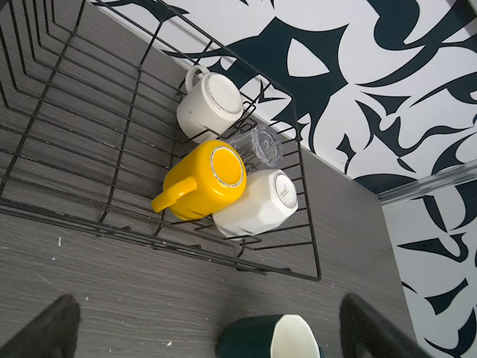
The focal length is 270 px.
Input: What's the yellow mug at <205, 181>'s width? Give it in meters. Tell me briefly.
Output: The true width of the yellow mug at <205, 181> is 0.074 m.
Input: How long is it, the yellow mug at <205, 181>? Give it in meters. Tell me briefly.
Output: The true length of the yellow mug at <205, 181>, not its pixel size, is 0.112 m.
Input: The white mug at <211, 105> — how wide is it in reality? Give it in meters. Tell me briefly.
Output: The white mug at <211, 105> has a width of 0.093 m.
